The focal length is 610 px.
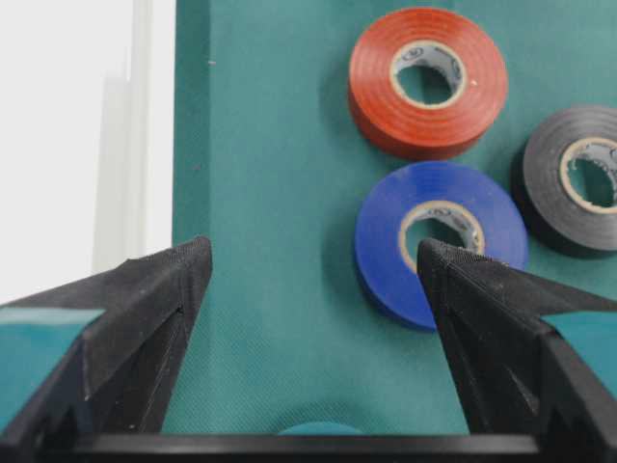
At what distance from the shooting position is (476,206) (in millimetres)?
274

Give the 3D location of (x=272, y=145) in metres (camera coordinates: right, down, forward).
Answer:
(-0.012, -0.040, 0.298)

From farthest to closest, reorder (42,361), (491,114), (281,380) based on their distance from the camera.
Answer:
1. (491,114)
2. (281,380)
3. (42,361)

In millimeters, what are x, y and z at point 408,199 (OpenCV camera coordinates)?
(49, -13, 274)

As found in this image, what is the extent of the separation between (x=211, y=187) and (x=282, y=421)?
11.1cm

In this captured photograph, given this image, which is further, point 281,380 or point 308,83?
point 308,83

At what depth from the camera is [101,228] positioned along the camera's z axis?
28.2 cm

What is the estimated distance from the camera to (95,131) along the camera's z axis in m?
0.30

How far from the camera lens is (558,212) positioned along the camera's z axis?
27.5cm

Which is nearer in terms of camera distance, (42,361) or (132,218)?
(42,361)

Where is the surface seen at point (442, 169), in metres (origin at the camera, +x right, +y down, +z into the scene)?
(0.065, -0.026, 0.278)

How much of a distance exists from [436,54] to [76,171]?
0.600ft

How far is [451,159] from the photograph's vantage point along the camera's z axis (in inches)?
11.80

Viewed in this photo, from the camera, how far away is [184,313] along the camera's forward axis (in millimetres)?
148

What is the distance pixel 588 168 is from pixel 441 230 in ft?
0.27

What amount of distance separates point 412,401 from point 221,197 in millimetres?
126

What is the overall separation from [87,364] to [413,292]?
183 millimetres

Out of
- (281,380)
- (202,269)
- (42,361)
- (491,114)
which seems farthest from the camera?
(491,114)

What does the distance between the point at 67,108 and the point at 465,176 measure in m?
0.19

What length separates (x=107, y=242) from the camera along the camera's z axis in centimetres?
28.0

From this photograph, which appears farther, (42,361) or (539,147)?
(539,147)

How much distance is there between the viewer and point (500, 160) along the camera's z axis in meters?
0.30

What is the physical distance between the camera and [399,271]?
0.865 feet
